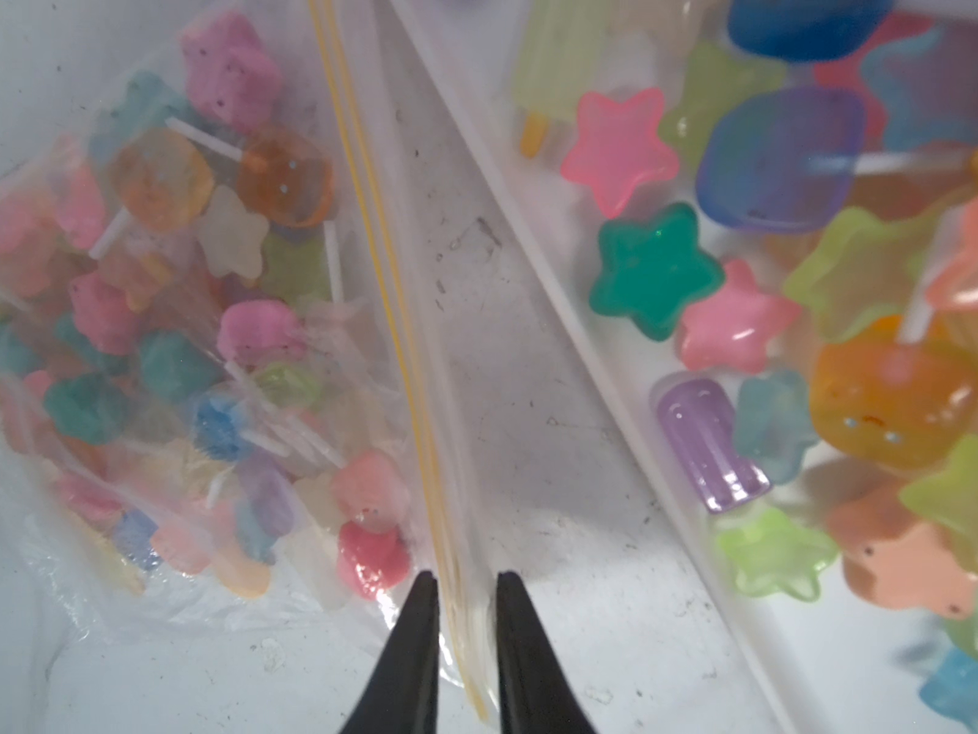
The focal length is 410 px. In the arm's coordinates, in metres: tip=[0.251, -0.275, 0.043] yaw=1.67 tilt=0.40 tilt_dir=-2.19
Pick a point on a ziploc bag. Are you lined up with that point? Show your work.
Ziploc bag: pixel (186, 380)
Spot straight below the gripper: (499, 530)
Gap right in the image ≈ -0.092 m
Gap up in the image ≈ 0.038 m
Image right, in the arm's axes = (cos(yaw), sin(yaw)) = (cos(1.67), sin(1.67)) = (-0.099, 0.995)
Image up, in the arm's axes = (-sin(yaw), cos(yaw)) = (-0.995, -0.099)
Move = gap right × image right + gap up × image up = -0.092 × (-0.099, 0.995) + 0.038 × (-0.995, -0.099) = (-0.029, -0.095) m
New position = tip + move = (0.251, -0.275) + (-0.029, -0.095) = (0.222, -0.370) m
Length of the move = √((-0.029)² + (-0.095)²) = 0.099 m
Lined up (within 0.02 m)? 0.099 ≥ 0.02, so no
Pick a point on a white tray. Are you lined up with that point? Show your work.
White tray: pixel (826, 651)
Spot straight below the gripper: (499, 530)
Gap right in the image ≈ 0.079 m
Gap up in the image ≈ -0.013 m
Image right, in the arm's axes = (cos(yaw), sin(yaw)) = (cos(1.67), sin(1.67)) = (-0.099, 0.995)
Image up, in the arm's axes = (-sin(yaw), cos(yaw)) = (-0.995, -0.099)
Move = gap right × image right + gap up × image up = 0.079 × (-0.099, 0.995) + (-0.013) × (-0.995, -0.099) = (0.005, 0.080) m
New position = tip + move = (0.251, -0.275) + (0.005, 0.080) = (0.256, -0.195) m
Length of the move = √(0.005² + 0.080²) = 0.080 m
Lined up (within 0.02 m)? 0.080 ≥ 0.02, so no
